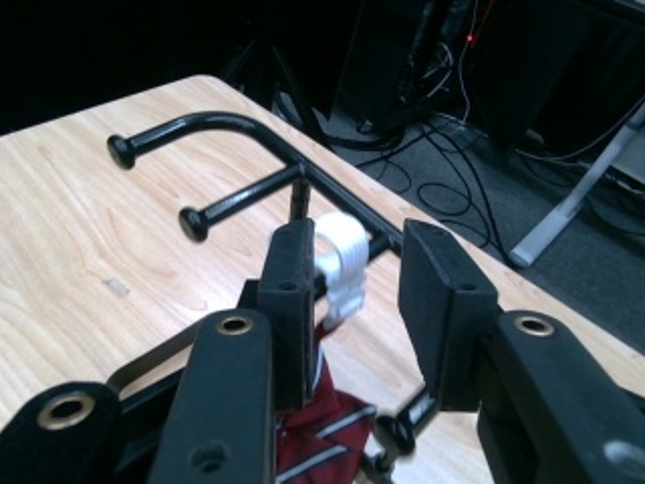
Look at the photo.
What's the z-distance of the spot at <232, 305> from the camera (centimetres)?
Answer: 34.5 centimetres.
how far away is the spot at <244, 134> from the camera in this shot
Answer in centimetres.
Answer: Around 18.4 centimetres.
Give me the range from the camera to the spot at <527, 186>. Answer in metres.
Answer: Maybe 1.661 metres.
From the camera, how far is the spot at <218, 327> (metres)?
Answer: Roughly 0.069 metres.
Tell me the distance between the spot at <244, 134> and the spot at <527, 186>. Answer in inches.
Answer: Around 66.6 inches, point to point.
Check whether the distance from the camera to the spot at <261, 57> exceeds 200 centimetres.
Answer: nope
